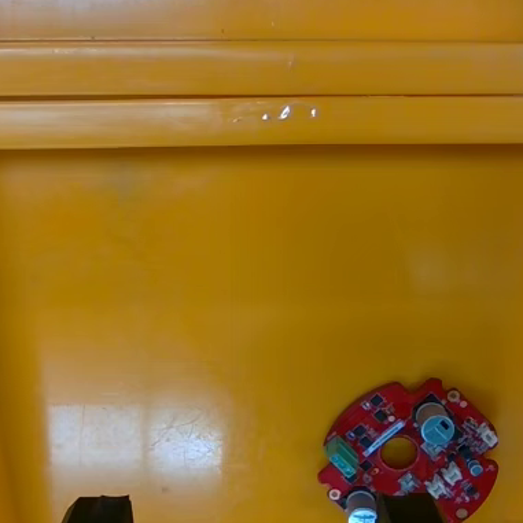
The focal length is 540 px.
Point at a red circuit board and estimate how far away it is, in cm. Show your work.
Pixel: (409, 471)
Edges: (324, 465), (495, 447)
Size in pixels = √((495 − 324)² + (465 − 447)²) = 172 px
Physical size ≈ 8.9 cm
Distance from the camera = focal length × physical size ÷ size in pixels = 540 × 8.9 ÷ 172 = 27.9 cm
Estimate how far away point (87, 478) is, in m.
0.293
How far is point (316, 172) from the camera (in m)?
0.243
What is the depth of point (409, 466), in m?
0.286
